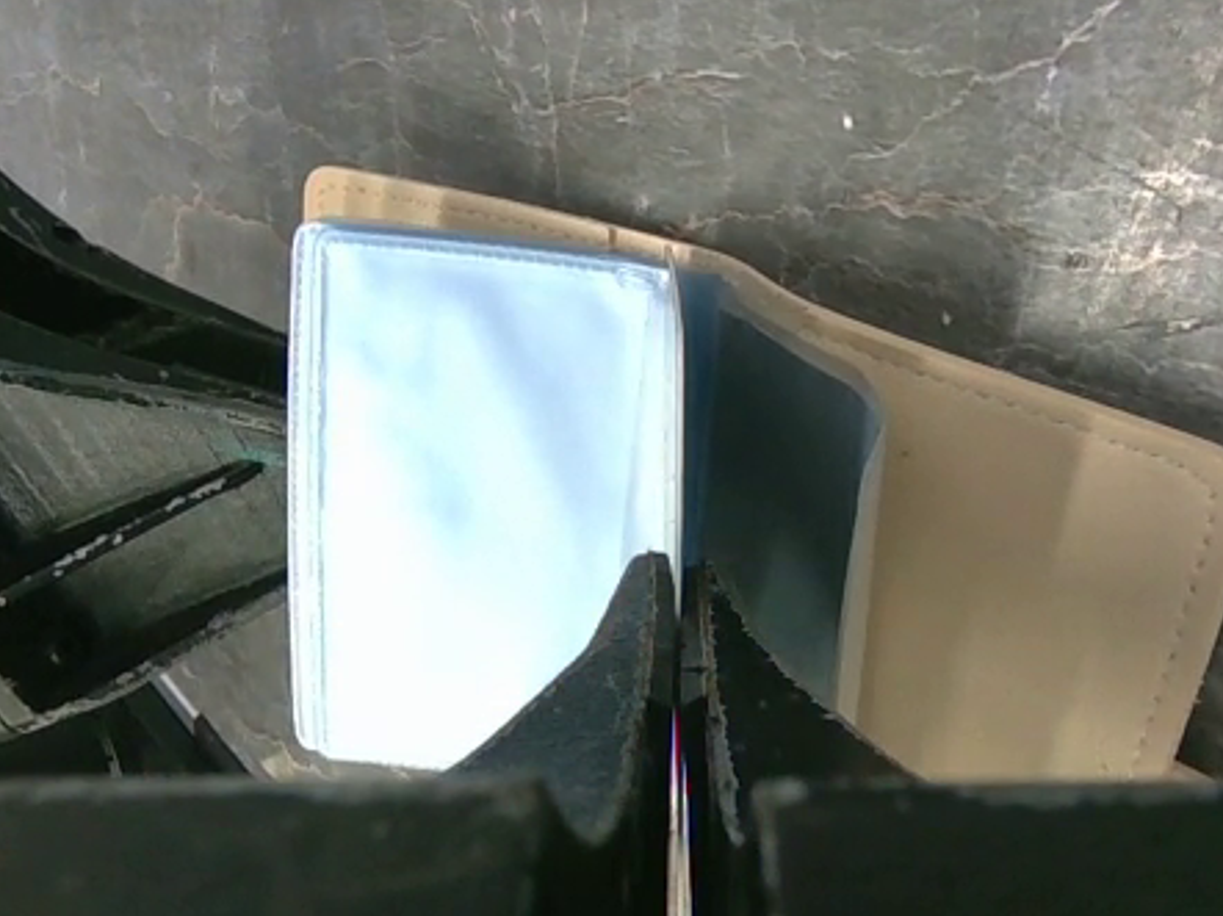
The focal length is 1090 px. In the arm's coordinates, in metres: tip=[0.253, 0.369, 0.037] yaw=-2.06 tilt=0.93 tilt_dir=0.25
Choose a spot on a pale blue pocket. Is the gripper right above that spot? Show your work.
Pale blue pocket: at (477, 480)
Where the gripper would land: (749, 553)
Error right in the picture ~ -0.047 m
Error up in the picture ~ 0.006 m
Picture right, in the arm's axes = (cos(yaw), sin(yaw)) = (cos(-2.06), sin(-2.06)) = (-0.470, -0.883)
Picture up, in the arm's axes = (-sin(yaw), cos(yaw)) = (0.883, -0.470)
Move = error right * picture right + error up * picture up = -0.047 * (-0.470, -0.883) + 0.006 * (0.883, -0.470) = (0.027, 0.039) m
Goal = tip + move = (0.253, 0.369) + (0.027, 0.039) = (0.280, 0.408) m
Distance to move = sqrt(0.027**2 + 0.039**2) = 0.047 m
Lined up (within 0.02 m)? 0.047 >= 0.02, so no
